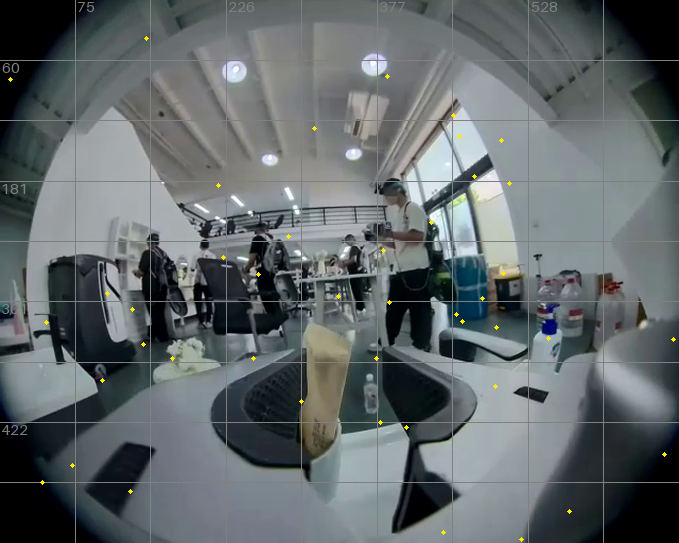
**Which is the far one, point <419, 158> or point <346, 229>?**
point <346, 229>

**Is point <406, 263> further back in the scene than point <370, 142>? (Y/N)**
N

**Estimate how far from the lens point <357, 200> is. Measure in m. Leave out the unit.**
5.4

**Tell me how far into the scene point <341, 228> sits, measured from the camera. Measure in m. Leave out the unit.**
5.3

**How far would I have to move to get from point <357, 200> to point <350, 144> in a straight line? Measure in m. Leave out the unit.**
1.9

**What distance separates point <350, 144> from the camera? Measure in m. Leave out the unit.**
4.5

